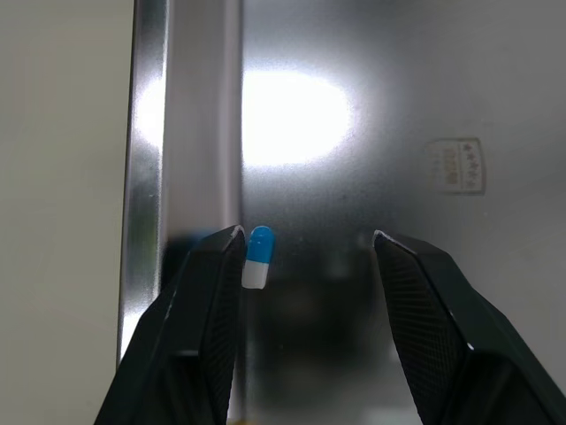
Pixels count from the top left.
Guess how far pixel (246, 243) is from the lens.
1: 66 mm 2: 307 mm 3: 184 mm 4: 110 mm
4: 110 mm
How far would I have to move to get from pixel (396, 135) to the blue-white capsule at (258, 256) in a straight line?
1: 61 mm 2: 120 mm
1: 61 mm
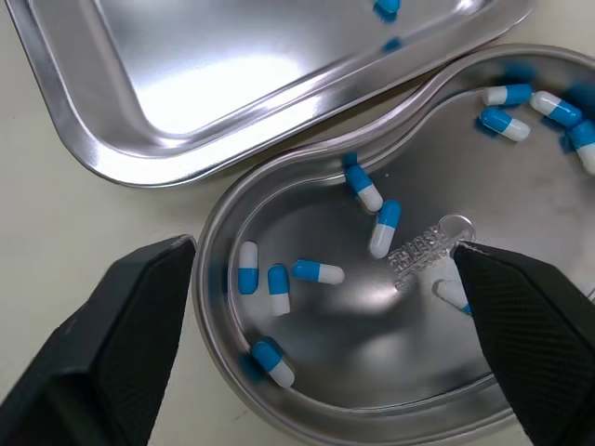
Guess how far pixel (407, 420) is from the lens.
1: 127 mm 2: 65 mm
1: 127 mm
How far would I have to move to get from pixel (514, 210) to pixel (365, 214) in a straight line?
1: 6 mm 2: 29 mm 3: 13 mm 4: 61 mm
4: 61 mm
